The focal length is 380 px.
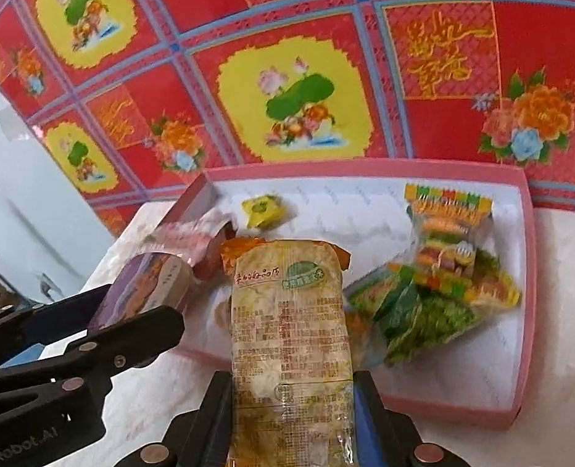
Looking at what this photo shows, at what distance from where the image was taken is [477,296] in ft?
0.569

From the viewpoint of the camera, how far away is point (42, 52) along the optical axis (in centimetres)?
29.2

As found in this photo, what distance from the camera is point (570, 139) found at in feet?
0.635

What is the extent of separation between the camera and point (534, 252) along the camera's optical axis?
173 mm

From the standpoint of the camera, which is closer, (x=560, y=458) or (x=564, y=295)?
(x=560, y=458)

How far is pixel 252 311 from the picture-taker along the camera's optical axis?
0.122 meters

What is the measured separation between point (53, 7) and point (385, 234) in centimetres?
35.0

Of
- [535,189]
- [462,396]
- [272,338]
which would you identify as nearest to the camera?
[272,338]

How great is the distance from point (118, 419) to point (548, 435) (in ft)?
0.874

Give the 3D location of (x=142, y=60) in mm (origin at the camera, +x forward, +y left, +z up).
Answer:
(279, 120, 149)

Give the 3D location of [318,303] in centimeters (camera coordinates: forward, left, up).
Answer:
(12.3, -1.0, -2.3)

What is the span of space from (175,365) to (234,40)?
0.759 ft

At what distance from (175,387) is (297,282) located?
0.499 feet

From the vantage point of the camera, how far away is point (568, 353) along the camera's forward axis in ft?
0.513

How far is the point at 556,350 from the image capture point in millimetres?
161

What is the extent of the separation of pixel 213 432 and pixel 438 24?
22.8 cm

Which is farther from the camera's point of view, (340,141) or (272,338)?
(340,141)

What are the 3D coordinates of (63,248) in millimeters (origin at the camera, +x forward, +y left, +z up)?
(696, 469, -17)

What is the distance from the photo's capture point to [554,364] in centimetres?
15.6

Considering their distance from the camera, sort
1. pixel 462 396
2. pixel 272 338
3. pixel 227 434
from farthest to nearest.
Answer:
pixel 462 396 > pixel 272 338 > pixel 227 434

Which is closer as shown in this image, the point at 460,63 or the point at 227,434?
the point at 227,434

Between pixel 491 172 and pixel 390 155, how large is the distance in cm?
7.5

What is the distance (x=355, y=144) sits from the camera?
278 mm
